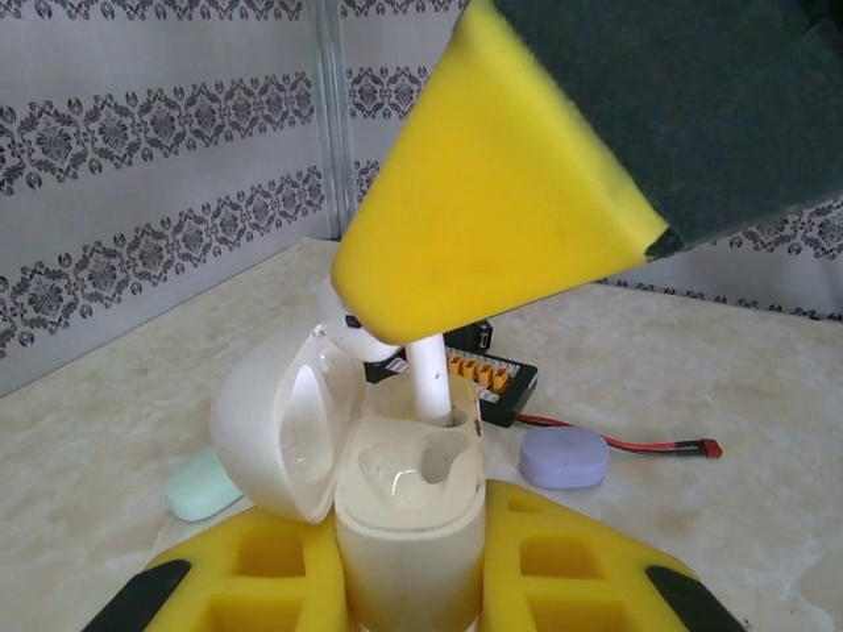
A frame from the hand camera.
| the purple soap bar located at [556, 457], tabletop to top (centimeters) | 2.4 |
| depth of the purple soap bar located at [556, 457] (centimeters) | 34.5 |
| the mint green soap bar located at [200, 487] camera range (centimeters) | 33.4 |
